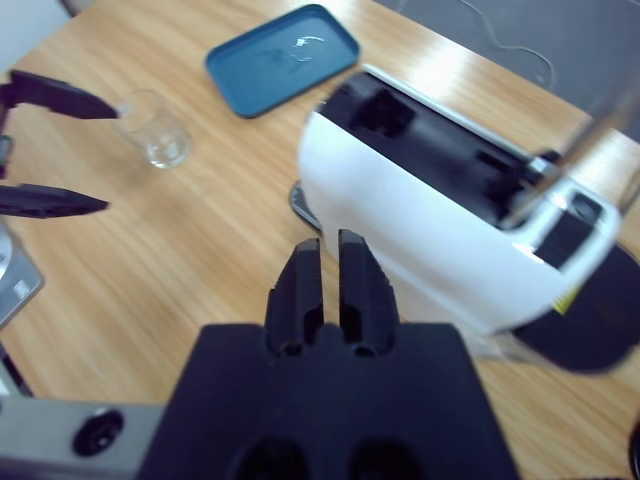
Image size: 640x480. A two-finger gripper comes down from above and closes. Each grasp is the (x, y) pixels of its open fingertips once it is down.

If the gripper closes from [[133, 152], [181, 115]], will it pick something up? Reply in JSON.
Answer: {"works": true}

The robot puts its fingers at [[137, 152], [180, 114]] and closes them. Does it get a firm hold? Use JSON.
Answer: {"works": true}

